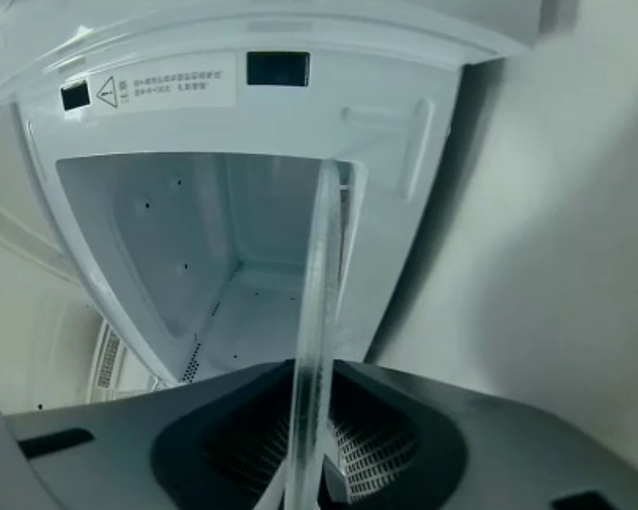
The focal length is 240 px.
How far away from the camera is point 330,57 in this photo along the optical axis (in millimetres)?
65

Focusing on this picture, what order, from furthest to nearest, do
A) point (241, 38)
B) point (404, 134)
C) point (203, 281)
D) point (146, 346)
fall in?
point (203, 281), point (146, 346), point (404, 134), point (241, 38)

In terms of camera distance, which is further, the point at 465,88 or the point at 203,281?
the point at 203,281

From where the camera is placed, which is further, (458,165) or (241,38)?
(458,165)

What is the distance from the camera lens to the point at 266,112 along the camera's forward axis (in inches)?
3.03

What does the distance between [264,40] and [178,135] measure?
0.051 m

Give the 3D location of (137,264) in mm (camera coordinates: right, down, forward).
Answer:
(-164, 9, 182)

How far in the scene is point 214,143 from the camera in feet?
0.278

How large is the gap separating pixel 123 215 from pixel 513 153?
243mm

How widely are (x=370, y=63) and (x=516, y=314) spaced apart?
0.095 meters

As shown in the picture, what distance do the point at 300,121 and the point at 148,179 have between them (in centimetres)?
19.3

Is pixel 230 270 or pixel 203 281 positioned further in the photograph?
pixel 230 270

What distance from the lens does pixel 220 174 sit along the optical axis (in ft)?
1.086

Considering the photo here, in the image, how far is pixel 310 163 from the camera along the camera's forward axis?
0.340 meters

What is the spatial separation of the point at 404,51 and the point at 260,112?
0.055 m

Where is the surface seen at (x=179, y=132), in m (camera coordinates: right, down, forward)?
(-0.057, -0.050, 0.082)

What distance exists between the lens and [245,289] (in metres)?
0.409

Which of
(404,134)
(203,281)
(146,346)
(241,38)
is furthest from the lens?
(203,281)

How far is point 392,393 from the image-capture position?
73mm

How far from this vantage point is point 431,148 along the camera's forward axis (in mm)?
82

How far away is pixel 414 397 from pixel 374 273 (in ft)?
0.210

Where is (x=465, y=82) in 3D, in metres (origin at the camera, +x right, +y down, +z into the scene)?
(0.070, -0.080, 0.086)

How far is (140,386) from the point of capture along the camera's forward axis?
2277 millimetres
